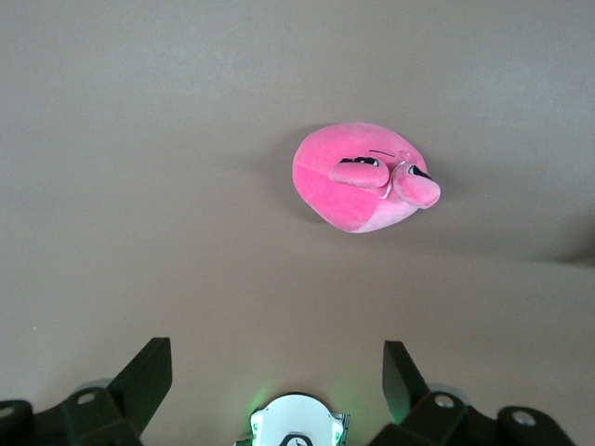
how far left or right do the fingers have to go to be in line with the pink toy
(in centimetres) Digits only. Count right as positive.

+7.1

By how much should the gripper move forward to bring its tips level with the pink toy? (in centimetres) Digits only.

22.3

